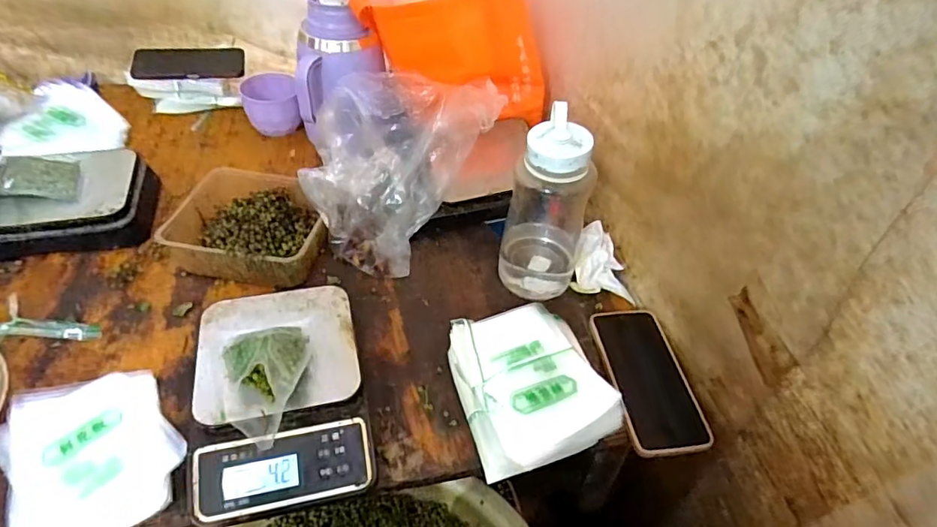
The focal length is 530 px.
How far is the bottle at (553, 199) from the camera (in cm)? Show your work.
Edge pixels: (567, 103), (520, 298)
True size ≈ 22.5 cm
Apparent size = √((567 − 520)² + (298 − 103)²) = 201 px
Depth = focal length × true size / apparent size = 530 × 22.5 / 201 = 59.3 cm
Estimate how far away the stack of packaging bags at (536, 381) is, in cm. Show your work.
Edge pixels: (513, 308), (562, 459)
True size ≈ 15.5 cm
Apparent size = √((562 − 513)² + (459 − 308)²) = 159 px
Depth = focal length × true size / apparent size = 530 × 15.5 / 159 = 51.7 cm
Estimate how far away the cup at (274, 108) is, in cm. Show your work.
Edge pixels: (271, 72), (271, 137)
True size ≈ 10.3 cm
Apparent size = 137 − 72 = 65 px
Depth = focal length × true size / apparent size = 530 × 10.3 / 65 = 84.0 cm
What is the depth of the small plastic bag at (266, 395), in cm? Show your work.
Edge pixels: (296, 327), (248, 438)
True size ≈ 10.6 cm
Apparent size = √((296 − 248)² + (438 − 327)²) = 121 px
Depth = focal length × true size / apparent size = 530 × 10.6 / 121 = 46.4 cm
